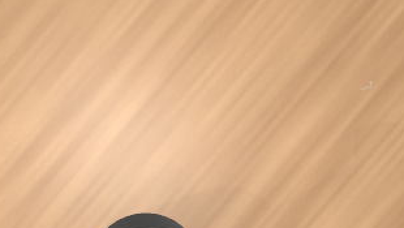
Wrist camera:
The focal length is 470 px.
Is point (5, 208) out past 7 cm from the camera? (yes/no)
Yes.

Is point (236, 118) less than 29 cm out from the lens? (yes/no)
Yes.

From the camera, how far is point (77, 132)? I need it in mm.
About 164 mm.

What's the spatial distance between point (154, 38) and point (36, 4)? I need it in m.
About 0.043 m, straight-line.

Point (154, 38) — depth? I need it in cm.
It's about 16.9 cm away.

